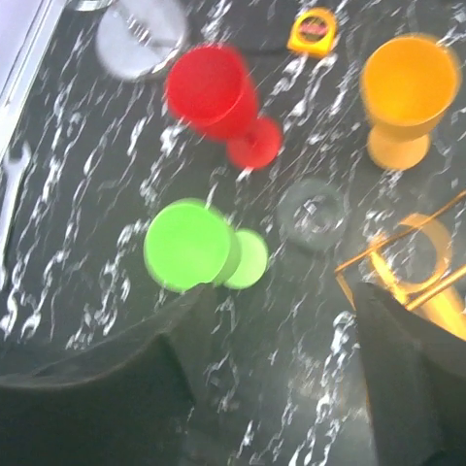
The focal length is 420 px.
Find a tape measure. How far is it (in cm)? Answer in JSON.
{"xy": [315, 24], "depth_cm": 55.6}
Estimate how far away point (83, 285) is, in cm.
59.3
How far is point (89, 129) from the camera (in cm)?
62.2
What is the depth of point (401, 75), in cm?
41.7
